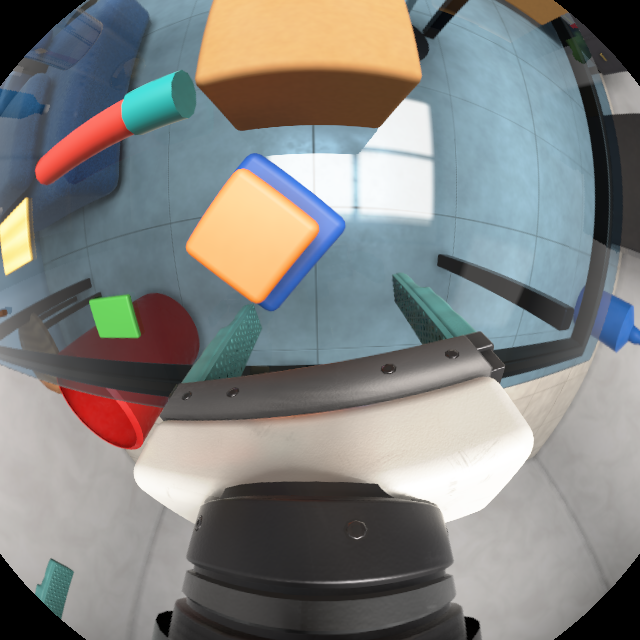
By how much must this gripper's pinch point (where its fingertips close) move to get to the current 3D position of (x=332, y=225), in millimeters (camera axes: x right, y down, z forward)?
(5, -50, -33)

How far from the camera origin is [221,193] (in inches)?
4.27

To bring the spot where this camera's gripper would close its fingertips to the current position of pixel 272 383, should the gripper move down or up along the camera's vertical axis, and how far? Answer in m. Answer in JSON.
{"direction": "down", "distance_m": 0.034}

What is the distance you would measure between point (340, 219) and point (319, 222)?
15 millimetres

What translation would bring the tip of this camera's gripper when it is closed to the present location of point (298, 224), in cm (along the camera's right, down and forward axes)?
(-1.4, -3.6, -6.8)

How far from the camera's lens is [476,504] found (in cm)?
4.3

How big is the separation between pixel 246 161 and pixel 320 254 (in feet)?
0.28

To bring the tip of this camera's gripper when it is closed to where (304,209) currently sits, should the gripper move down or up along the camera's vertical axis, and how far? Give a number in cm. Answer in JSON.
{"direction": "up", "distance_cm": 6.0}

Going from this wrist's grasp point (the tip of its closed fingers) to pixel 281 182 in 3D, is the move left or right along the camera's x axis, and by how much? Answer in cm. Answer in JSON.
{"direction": "left", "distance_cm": 2.9}

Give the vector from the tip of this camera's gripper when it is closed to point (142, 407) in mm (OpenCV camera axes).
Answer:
(-533, 275, 357)

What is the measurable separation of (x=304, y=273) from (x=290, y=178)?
6.8 cm

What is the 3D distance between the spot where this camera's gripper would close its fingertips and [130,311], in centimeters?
20.4

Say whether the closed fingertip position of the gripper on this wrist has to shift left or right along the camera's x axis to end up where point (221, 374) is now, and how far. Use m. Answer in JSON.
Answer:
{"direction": "left", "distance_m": 0.056}

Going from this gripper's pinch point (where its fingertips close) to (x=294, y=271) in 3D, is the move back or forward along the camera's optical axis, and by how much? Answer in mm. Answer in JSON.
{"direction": "back", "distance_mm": 21}

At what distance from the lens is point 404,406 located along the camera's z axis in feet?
0.17

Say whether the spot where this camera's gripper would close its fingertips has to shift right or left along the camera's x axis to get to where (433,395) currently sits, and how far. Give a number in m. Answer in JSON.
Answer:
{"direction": "right", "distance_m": 0.025}

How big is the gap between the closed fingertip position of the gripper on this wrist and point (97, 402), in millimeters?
1079

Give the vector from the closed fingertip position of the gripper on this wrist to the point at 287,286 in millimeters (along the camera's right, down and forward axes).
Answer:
(-26, -10, -17)

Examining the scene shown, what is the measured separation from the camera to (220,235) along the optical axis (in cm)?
11.7

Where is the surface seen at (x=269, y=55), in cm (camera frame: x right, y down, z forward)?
(-2.5, -12.9, 6.2)
